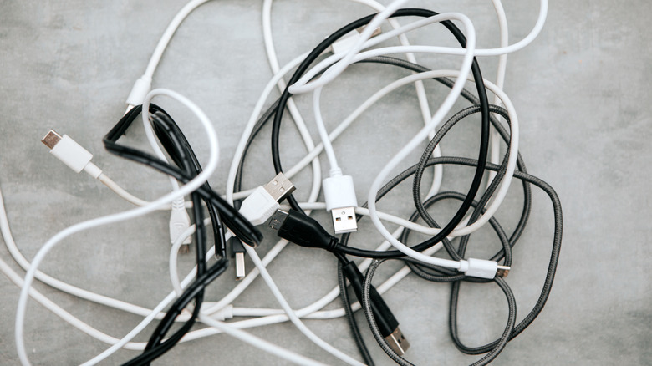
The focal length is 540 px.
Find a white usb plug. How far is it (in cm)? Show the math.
Position in the image: (341, 202)
Endpoints: (335, 172), (347, 231)
Apparent size = sqrt((347 - 335)^2 + (231 - 172)^2) = 60 px
Real size: about 3.0 cm
Depth = focal length * real size / apparent size = 540 * 3.0 / 60 = 27.0 cm
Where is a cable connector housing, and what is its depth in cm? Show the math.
Position in the image: (378, 310)
Endpoints: (346, 263), (404, 353)
Apparent size = sqrt((404 - 346)^2 + (353 - 263)^2) = 107 px
Real size: about 5.4 cm
Depth = focal length * real size / apparent size = 540 * 5.4 / 107 = 27.3 cm
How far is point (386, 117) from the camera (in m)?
0.292
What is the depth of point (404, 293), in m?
0.289
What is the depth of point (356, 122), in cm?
29.1
